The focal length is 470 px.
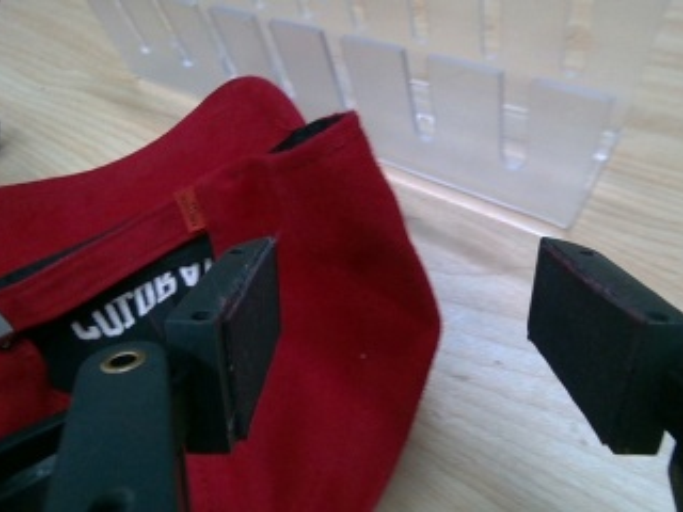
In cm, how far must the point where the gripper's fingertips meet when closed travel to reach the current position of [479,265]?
8.9

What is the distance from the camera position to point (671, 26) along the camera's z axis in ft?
0.838

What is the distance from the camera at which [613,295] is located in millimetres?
73

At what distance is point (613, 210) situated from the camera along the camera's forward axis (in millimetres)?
193

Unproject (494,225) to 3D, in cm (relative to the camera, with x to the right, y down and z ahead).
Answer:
(6.7, -1.4, 20.0)

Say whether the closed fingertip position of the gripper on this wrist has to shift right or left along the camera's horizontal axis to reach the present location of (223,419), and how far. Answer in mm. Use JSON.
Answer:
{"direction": "left", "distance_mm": 33}

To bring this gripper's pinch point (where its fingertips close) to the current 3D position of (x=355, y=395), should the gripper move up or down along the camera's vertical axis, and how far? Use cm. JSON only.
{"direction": "down", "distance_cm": 4.2}

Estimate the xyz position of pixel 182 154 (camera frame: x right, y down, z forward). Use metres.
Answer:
(-0.083, -0.053, 0.247)

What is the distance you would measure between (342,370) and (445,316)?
4.7cm

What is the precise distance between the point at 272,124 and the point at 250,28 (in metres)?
0.044

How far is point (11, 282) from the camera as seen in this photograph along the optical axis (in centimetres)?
18.5

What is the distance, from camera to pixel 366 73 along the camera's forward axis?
0.187m

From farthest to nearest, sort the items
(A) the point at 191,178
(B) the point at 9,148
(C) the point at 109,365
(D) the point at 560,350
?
(B) the point at 9,148, (A) the point at 191,178, (D) the point at 560,350, (C) the point at 109,365

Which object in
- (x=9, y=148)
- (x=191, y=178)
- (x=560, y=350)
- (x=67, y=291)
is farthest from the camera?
(x=9, y=148)

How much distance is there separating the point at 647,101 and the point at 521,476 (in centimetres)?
19.5

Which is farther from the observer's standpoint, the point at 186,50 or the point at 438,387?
the point at 186,50

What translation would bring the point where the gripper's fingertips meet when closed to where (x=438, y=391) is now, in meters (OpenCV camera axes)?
(0.020, 0.043, 0.055)

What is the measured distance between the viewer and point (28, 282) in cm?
18.2

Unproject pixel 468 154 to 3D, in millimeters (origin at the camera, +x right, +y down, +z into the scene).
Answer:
(52, -42, 188)

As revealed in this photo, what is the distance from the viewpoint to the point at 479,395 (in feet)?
0.535

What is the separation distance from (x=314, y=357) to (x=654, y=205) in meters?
0.156

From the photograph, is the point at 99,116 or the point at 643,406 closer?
the point at 643,406

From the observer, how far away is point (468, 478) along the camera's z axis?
0.150 meters

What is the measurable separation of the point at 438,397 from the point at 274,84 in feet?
0.547

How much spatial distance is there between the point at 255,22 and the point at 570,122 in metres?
0.140

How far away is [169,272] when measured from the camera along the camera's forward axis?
7.73 inches

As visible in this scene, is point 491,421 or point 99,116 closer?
point 491,421
